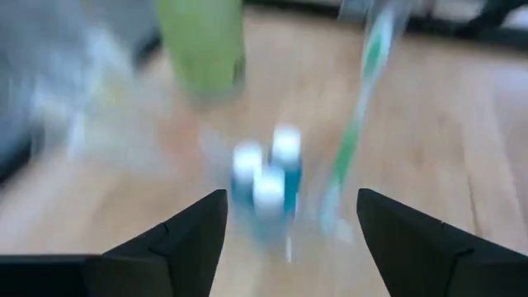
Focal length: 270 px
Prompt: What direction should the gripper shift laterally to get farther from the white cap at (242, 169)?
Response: Right

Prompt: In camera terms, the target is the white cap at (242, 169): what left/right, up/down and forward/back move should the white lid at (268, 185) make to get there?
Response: Left by 1.9cm; up by 1.0cm; forward by 1.0cm

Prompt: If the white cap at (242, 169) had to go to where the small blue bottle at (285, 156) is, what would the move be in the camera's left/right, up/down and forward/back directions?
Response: Right by 3.1cm; up by 1.0cm; forward by 0.8cm

